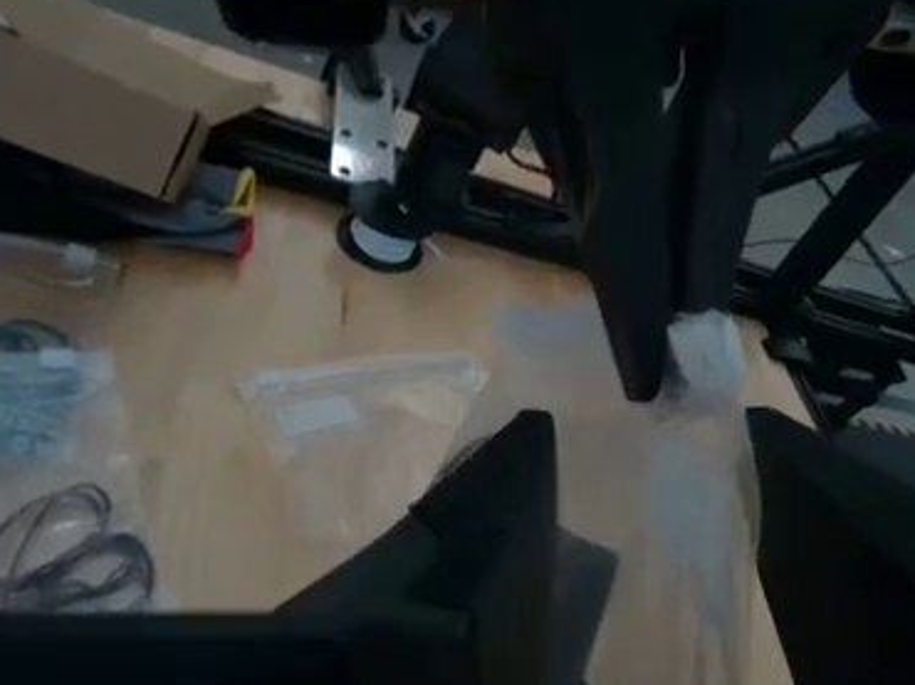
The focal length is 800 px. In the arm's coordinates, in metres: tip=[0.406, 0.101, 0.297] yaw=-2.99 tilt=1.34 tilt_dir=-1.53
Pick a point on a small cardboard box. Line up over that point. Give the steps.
Small cardboard box: pixel (80, 90)
Going straight down, the gripper lands: below the picture
Error right in the picture ≈ -0.215 m
Error up in the picture ≈ 0.315 m
Picture right, in the arm's axes = (cos(yaw), sin(yaw)) = (cos(-2.99), sin(-2.99)) = (-0.989, -0.151)
Picture up, in the arm's axes = (-sin(yaw), cos(yaw)) = (0.151, -0.989)
Move = error right × picture right + error up × picture up = -0.215 × (-0.989, -0.151) + 0.315 × (0.151, -0.989) = (0.260, -0.279) m
New position = tip + move = (0.406, 0.101) + (0.260, -0.279) = (0.666, -0.178) m
Length of the move = √(0.260² + (-0.279)²) = 0.381 m
Lined up to begin with (within 0.02 m)? 0.381 ≥ 0.02, so no
